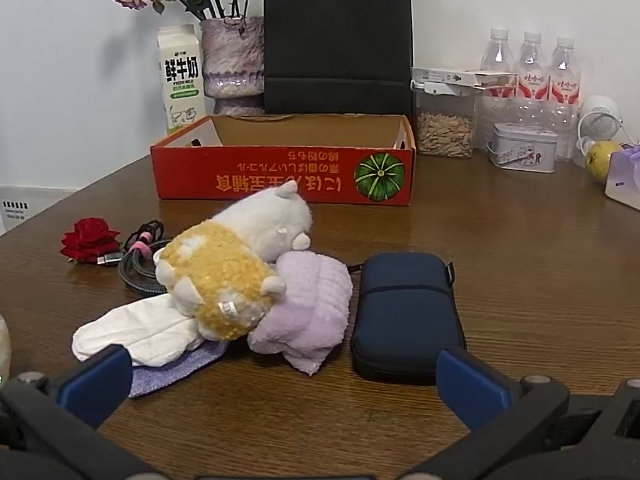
Input: For someone standing across from the camera and looking straight back at it, is the navy pouch at (408, 317) to the left or right of the purple plush at (303, 325)?
Output: left
Input: Pushing the navy pouch at (408, 317) away from the purple plush at (303, 325): right or left, camera view?
Output: right
